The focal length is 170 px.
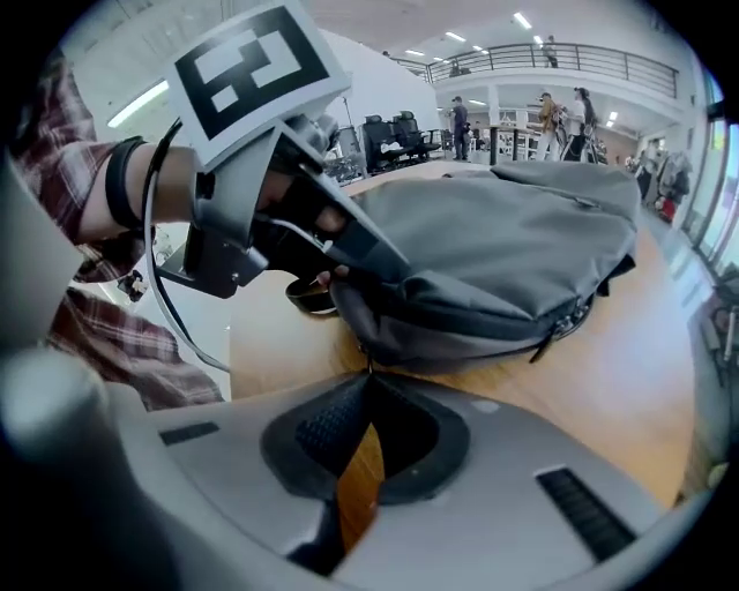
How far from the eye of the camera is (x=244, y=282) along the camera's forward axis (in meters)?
0.10

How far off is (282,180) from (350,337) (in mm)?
128

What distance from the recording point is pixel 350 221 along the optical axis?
0.09m

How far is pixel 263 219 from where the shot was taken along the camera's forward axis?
8.3 cm

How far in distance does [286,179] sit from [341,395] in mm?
106

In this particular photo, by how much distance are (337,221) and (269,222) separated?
0.04 meters

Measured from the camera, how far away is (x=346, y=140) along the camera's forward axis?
7.664ft

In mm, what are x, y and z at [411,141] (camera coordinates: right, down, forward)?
(702, -2697, 2581)

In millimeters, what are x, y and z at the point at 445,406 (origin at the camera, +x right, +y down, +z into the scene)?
(30, 49, 62)

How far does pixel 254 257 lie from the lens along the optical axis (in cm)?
9.4

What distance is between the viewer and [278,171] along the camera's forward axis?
62mm

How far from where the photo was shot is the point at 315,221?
0.09 metres

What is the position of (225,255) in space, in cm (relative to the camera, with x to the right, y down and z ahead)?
(-8.4, -1.9, 8.1)

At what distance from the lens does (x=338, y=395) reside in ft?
0.25

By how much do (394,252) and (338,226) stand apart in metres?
0.04

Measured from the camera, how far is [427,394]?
0.07 meters
